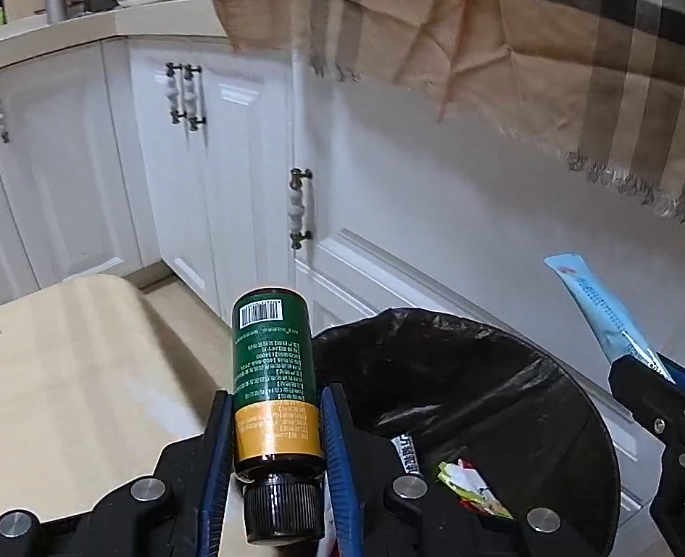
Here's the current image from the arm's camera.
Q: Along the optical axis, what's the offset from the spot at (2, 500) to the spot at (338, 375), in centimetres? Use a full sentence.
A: Taking the spot at (2, 500) as the reference, the spot at (338, 375) is farther away by 22.1cm.
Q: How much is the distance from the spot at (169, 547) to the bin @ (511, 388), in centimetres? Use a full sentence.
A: The vector from the spot at (169, 547) to the bin @ (511, 388) has a length of 33.8cm.
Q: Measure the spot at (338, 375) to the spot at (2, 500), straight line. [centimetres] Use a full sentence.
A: The spot at (338, 375) and the spot at (2, 500) sit about 26.8cm from each other.
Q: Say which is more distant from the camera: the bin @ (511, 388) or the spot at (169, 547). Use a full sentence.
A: From the camera's viewpoint, the farther of the bin @ (511, 388) and the spot at (169, 547) is the bin @ (511, 388).
